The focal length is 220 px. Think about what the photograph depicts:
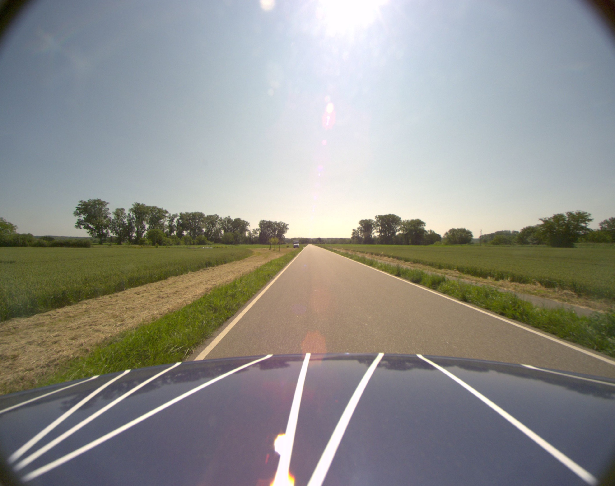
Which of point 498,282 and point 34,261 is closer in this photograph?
point 498,282

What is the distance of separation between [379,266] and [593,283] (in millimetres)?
8731

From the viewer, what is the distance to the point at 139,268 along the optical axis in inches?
498

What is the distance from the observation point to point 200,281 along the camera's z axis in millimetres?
11634

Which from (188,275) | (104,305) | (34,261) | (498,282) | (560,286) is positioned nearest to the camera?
(104,305)

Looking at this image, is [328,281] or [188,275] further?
[188,275]

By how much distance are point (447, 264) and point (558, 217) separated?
9893 cm

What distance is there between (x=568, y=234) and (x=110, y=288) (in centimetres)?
11829

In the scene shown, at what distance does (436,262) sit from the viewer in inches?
685

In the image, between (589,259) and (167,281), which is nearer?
(167,281)

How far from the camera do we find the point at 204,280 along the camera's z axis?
38.5 ft

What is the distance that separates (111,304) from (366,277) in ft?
33.4

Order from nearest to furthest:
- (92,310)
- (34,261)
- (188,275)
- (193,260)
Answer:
1. (92,310)
2. (188,275)
3. (193,260)
4. (34,261)

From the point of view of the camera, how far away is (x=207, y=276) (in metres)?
13.8

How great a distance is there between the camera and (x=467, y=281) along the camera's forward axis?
1102 cm

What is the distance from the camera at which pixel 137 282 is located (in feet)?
33.2

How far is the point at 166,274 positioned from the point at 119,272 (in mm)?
2046

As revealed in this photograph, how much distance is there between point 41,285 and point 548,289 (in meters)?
19.9

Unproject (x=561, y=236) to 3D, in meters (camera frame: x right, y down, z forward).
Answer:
(89.02, -3.15, 76.01)

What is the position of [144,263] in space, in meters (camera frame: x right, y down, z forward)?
(-12.59, 1.36, 16.57)

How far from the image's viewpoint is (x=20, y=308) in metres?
6.01

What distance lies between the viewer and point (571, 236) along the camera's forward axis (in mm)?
73833

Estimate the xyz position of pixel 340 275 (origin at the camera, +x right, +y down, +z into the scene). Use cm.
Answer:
(162, 152, 1087)
